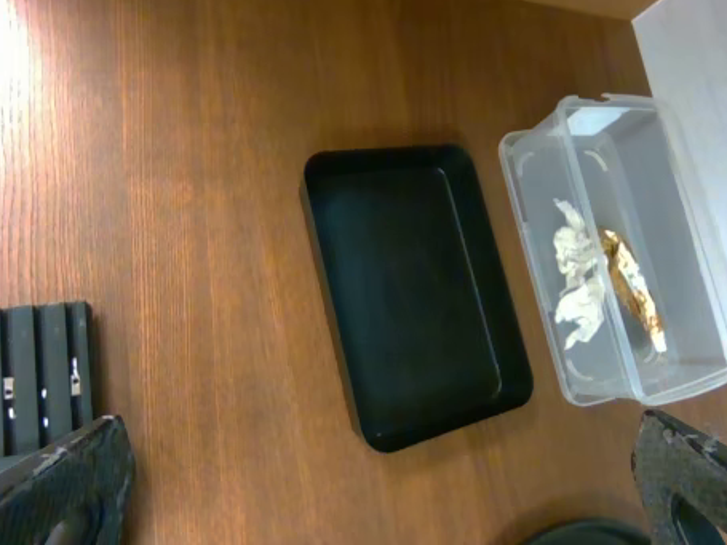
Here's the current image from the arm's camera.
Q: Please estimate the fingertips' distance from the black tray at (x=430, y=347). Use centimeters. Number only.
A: 41.9
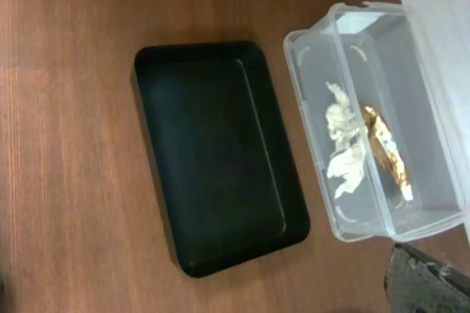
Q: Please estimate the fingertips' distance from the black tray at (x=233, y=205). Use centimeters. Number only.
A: 42.0
